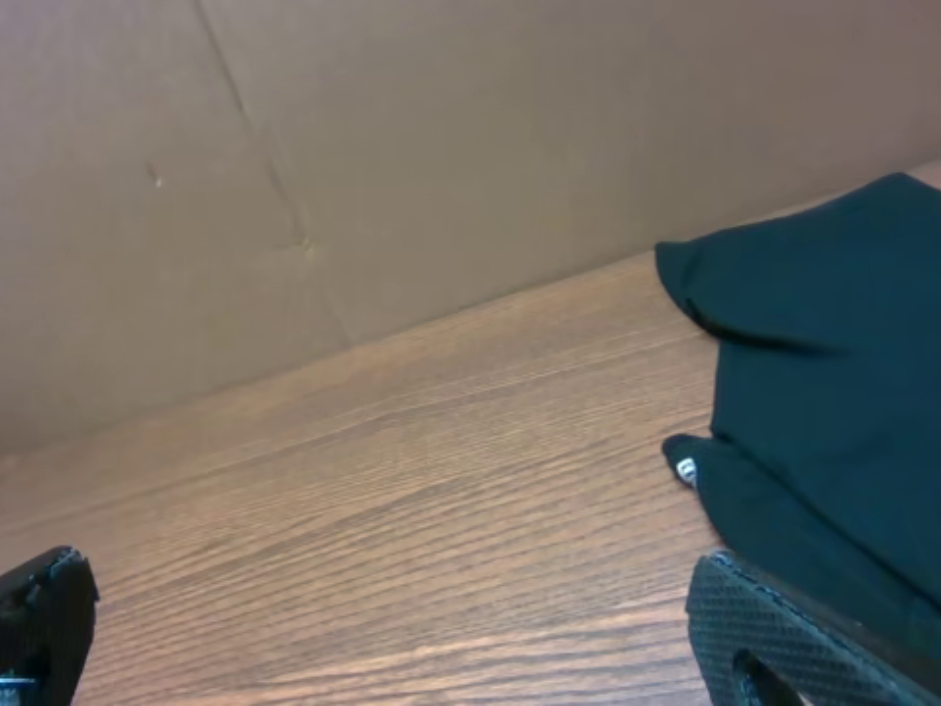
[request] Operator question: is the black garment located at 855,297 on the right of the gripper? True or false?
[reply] true
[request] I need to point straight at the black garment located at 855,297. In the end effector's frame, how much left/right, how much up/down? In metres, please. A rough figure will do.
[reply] right by 0.29; down by 0.06
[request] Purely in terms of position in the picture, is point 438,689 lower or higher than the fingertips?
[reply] lower
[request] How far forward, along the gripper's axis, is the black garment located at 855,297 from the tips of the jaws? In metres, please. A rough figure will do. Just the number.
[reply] 0.31
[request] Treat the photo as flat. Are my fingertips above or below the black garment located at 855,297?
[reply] below
